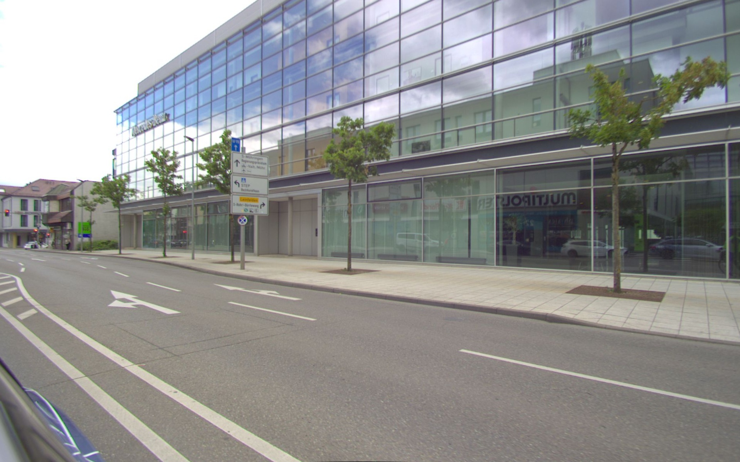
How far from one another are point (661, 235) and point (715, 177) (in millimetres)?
2191

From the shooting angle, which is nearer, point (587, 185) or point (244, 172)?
point (587, 185)

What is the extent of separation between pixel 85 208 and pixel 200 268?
30205mm

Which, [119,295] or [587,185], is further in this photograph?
[587,185]

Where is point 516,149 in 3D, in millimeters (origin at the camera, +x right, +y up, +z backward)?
(6199, 3178, -15651)

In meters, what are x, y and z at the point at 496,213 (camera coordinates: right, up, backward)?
(5.55, 0.65, -16.13)

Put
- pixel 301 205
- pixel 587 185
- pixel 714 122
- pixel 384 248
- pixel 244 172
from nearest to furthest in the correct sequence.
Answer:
pixel 714 122 < pixel 587 185 < pixel 244 172 < pixel 384 248 < pixel 301 205

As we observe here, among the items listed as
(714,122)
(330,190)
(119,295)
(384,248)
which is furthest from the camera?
(330,190)

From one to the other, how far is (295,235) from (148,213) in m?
22.6

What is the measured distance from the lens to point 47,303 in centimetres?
876

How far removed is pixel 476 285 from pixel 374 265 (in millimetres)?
8467

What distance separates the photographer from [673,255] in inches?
486

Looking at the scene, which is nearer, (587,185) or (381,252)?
(587,185)

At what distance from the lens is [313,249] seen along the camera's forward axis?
26449mm

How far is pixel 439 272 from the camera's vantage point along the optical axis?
52.6 feet

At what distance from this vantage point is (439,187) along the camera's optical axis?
22.1m

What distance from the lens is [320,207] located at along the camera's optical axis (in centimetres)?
2332

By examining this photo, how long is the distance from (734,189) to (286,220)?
23953mm

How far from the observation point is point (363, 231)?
21368 millimetres

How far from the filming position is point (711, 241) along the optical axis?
1184cm

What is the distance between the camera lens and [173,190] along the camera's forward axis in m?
28.8

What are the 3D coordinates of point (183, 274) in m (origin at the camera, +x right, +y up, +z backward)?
(-8.72, -2.10, -18.53)

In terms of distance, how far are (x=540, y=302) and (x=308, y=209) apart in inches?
774
